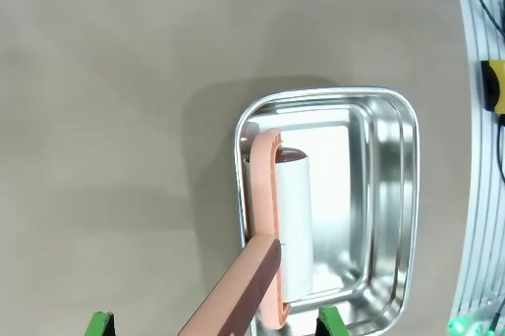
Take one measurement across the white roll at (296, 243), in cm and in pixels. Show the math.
Actual size ≈ 10.4 cm
Endpoints: (291, 148), (299, 299)
Size in the image = √((299 − 291)² + (299 − 148)²) = 151 px
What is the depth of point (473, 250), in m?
0.485
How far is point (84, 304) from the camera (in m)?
0.279
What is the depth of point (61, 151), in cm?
24.0
